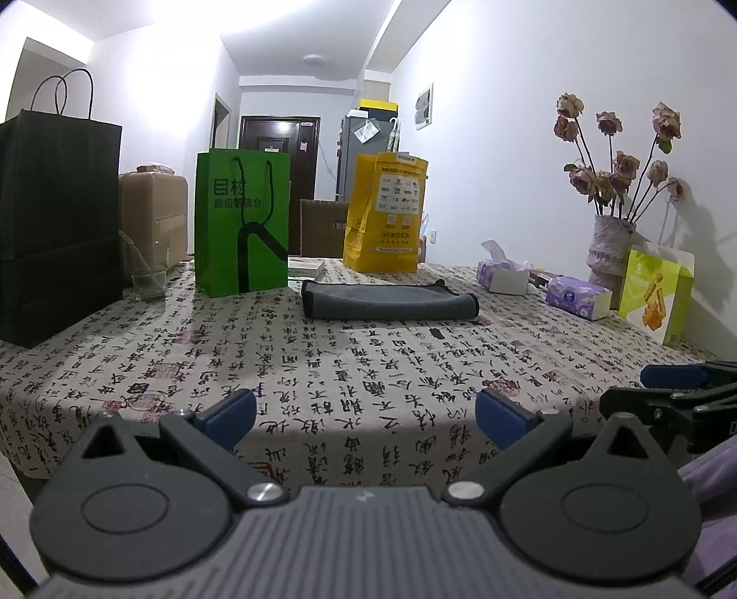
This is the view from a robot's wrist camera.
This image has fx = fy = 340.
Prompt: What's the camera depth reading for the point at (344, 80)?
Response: The depth is 4.093 m.

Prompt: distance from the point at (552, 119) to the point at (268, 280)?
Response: It's about 1.187 m.

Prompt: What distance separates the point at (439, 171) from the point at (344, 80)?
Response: 3.078 m

